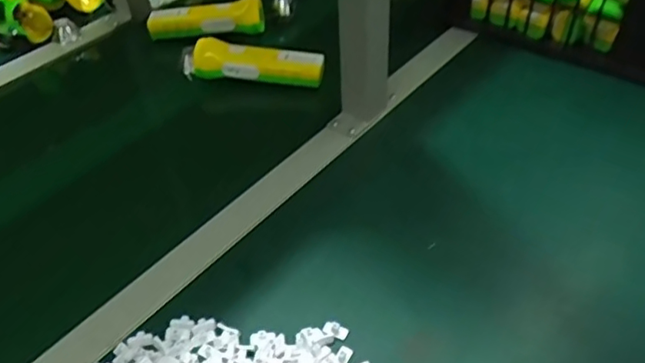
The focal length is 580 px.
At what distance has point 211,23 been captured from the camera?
32.43 inches

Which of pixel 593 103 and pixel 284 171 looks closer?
pixel 284 171

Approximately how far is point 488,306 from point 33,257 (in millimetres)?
825

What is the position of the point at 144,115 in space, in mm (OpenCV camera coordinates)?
(-310, -114, 1015)

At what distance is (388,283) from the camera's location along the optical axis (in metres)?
0.511

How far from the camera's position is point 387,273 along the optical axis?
1.698 feet

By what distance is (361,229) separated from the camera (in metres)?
0.556

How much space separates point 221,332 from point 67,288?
2.252ft

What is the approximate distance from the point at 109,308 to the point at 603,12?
2.170ft

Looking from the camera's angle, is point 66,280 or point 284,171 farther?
point 66,280

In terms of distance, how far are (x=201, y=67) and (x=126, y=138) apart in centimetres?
34.8

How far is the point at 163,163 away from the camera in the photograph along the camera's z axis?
107.6 centimetres

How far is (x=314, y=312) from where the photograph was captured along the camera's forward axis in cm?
49.6

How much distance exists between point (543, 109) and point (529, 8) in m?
0.153

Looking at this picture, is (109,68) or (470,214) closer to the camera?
(470,214)

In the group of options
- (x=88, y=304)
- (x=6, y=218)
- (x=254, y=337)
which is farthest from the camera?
(x=88, y=304)

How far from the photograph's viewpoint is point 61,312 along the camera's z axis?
104.9 cm

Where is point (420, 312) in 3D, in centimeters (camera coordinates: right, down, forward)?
(8.3, 11.0, 49.1)

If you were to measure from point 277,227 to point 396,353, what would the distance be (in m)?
0.170

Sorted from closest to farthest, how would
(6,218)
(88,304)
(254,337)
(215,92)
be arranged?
(254,337)
(215,92)
(6,218)
(88,304)

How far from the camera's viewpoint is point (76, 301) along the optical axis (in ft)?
3.480

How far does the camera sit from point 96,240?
1.067 meters

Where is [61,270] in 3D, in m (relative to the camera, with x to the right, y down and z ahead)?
(-0.465, 0.158, 1.043)
